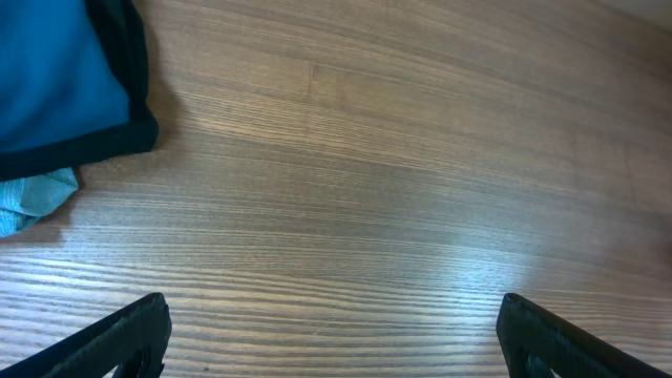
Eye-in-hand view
[request] what's the real distance the spot at (486,150) to the spot at (564,300)
Answer in inches.
[reply] Roughly 7.5 inches
[request] Which is the far one, the spot at (564,300) or the spot at (118,222)?
[reply] The spot at (564,300)
[request] What's the camera depth reading for the spot at (424,158) (inches)?
[reply] Roughly 14.7 inches
[request] the camera and the spot at (486,150) more than 10 inches apart? Return a boolean.
[reply] True
